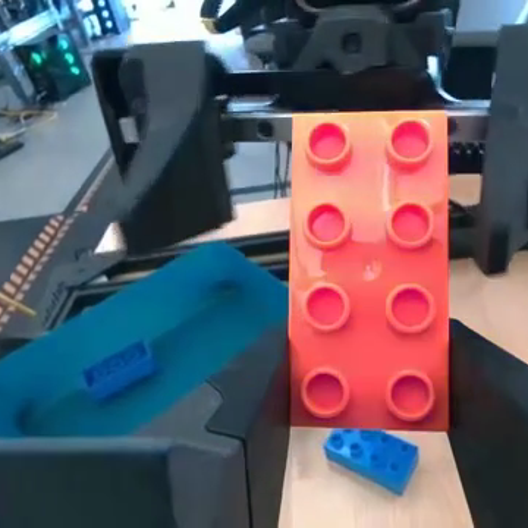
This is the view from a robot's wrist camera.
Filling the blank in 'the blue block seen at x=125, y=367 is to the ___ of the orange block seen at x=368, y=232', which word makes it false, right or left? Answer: right
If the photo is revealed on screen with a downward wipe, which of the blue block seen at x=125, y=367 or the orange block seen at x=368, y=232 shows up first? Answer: the orange block
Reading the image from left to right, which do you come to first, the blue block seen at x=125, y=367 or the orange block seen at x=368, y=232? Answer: the blue block
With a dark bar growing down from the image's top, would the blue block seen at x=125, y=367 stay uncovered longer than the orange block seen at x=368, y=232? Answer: yes
